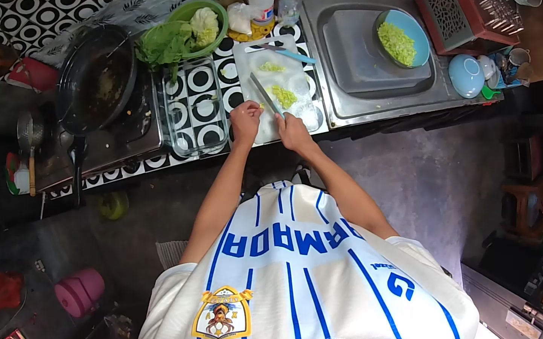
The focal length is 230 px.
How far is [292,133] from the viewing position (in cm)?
58.1

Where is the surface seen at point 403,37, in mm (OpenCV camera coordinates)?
(428, -427, 577)

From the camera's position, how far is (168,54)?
0.501 meters

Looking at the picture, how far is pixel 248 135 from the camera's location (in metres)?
0.586

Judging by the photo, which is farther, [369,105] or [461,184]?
[461,184]

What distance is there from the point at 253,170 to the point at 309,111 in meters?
0.869

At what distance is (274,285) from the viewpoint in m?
0.239

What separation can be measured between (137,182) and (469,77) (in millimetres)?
1933

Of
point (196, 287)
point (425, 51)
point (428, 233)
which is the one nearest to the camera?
point (196, 287)

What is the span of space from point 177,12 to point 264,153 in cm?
108.5

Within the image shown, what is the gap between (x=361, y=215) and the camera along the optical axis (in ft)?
1.413

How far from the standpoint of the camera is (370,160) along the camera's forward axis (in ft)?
5.064

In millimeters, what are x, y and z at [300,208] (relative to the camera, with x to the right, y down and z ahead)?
(57, 76, 446)

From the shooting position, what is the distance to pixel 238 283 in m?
0.248

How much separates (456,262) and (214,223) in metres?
2.522

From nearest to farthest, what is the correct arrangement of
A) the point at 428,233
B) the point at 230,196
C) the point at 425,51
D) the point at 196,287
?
the point at 196,287 → the point at 230,196 → the point at 425,51 → the point at 428,233

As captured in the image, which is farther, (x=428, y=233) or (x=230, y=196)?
(x=428, y=233)

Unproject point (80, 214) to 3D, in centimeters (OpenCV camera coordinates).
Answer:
(-167.2, 40.3, 149.7)

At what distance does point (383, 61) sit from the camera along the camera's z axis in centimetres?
61.7

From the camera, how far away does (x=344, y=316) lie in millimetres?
187

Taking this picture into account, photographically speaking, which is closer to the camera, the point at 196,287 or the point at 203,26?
the point at 196,287

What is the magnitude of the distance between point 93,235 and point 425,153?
2.873 m

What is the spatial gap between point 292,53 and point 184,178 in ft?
3.883
